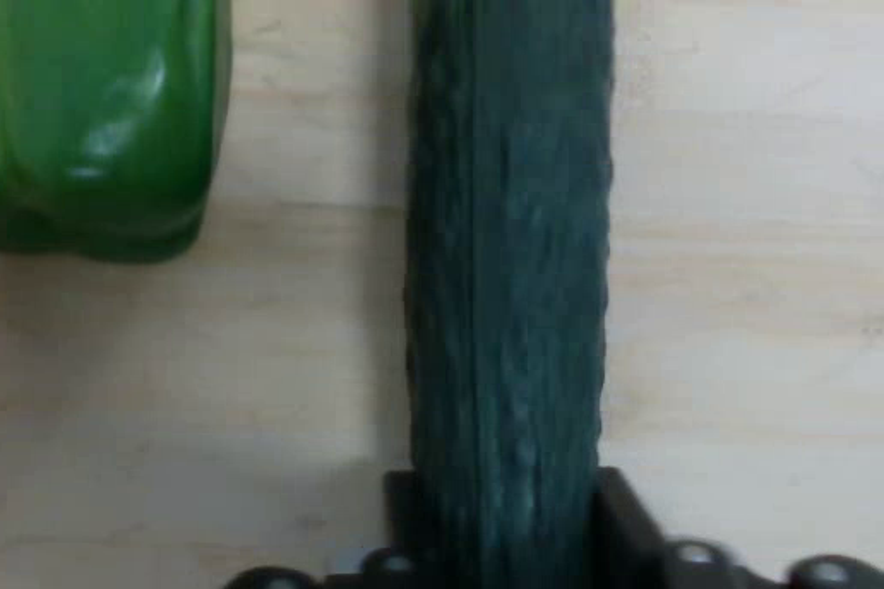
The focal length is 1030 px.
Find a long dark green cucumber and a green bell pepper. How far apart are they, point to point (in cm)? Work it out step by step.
Long dark green cucumber: at (509, 197), depth ≈ 16.8 cm
Green bell pepper: at (14, 124), depth ≈ 16.2 cm
Gap in the image plane ≈ 7.9 cm
Depth gap = 16.8 − 16.2 = 0.6 cm
Straight-line distance = √(gap in the image plane² + depth gap²) = √(7.9² + 0.6²) = 7.9 cm
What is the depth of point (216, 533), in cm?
20.3
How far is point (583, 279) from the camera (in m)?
0.17
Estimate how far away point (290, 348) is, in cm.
20.8
